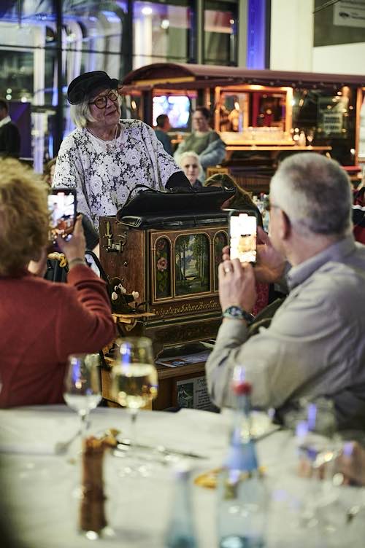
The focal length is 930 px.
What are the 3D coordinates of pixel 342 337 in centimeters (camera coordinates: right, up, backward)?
(40, -16, -233)

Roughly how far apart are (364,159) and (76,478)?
1422 centimetres

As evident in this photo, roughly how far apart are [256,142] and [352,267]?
11.7 meters

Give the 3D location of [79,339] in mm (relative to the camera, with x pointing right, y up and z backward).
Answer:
(-280, -179, -2525)

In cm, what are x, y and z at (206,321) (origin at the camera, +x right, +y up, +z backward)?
(11, -21, -417)

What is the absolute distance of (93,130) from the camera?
461 centimetres

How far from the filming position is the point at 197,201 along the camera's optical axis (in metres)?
4.07

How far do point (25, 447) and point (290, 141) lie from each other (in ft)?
41.9

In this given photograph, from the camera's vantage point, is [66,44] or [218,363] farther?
[66,44]

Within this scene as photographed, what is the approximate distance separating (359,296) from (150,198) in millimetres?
1677

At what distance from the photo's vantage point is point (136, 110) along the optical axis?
14.3 meters

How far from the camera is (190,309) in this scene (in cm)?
409

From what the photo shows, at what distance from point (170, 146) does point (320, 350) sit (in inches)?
387

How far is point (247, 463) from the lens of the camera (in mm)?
1597

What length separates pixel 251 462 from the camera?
1.61 metres

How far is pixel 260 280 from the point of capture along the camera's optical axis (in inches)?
121

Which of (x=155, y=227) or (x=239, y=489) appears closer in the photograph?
(x=239, y=489)

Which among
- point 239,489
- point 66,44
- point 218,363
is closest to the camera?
point 239,489

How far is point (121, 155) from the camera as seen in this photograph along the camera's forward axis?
462 centimetres

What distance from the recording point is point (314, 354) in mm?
2318

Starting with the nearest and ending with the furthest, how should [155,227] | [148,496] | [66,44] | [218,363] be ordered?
[148,496]
[218,363]
[155,227]
[66,44]

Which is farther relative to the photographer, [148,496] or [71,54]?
[71,54]

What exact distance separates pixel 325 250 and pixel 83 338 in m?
0.70
